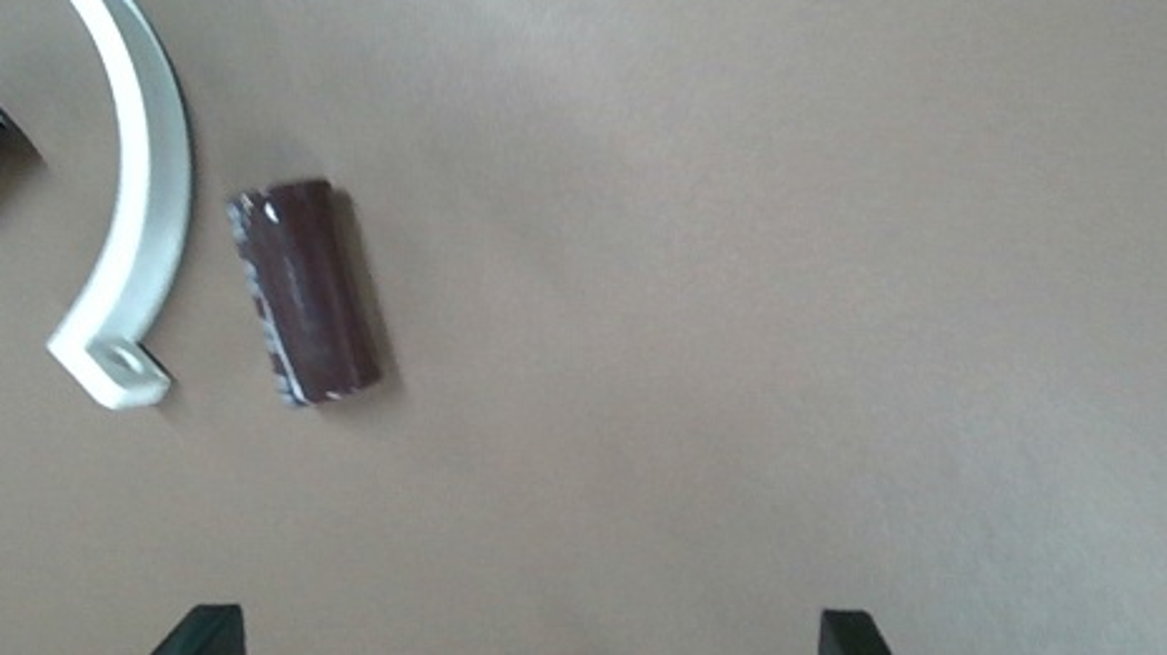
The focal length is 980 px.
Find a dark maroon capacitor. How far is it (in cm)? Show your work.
Pixel: (309, 292)
Edge pixels: (279, 185), (341, 397)
Apparent span = sqrt((341 - 279)^2 + (397 - 185)^2) = 221 px
Physical span: about 6.2 cm
Distance = focal length * physical span / apparent span = 980 * 6.2 / 221 = 27.5 cm
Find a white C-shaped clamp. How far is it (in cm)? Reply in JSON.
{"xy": [134, 134], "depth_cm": 27.0}
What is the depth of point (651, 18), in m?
0.28
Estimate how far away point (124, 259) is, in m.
0.27
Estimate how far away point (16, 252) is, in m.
0.30
